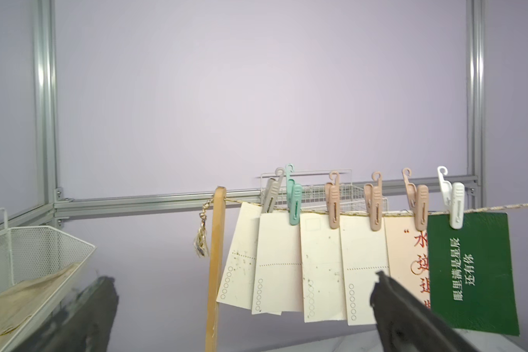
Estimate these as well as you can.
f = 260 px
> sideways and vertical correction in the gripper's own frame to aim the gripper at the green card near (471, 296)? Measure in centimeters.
29.1 cm right, 23.1 cm down
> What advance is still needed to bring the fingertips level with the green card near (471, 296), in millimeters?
around 155 mm
